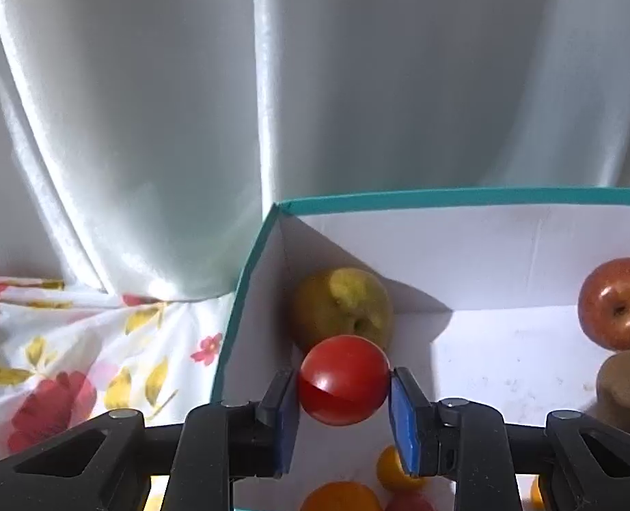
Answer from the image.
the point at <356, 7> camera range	0.277m
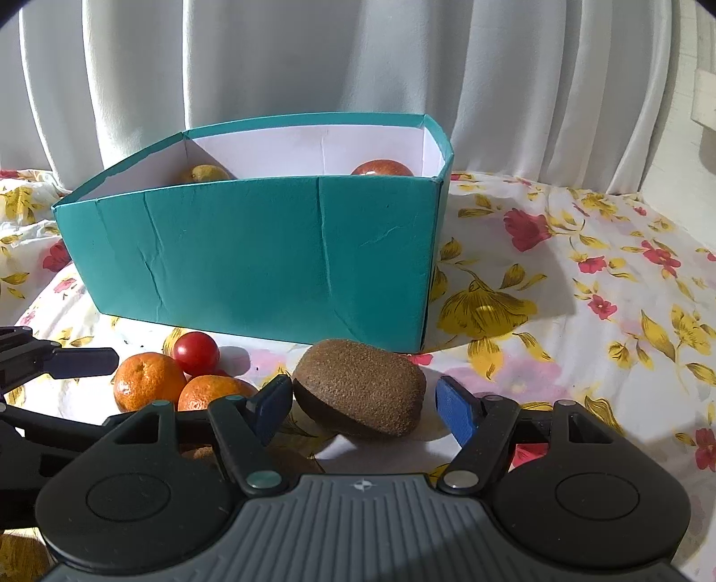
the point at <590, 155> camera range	0.400m
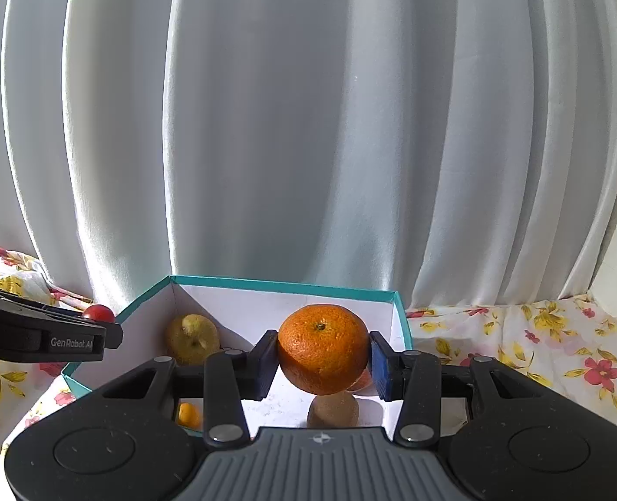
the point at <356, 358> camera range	0.118m
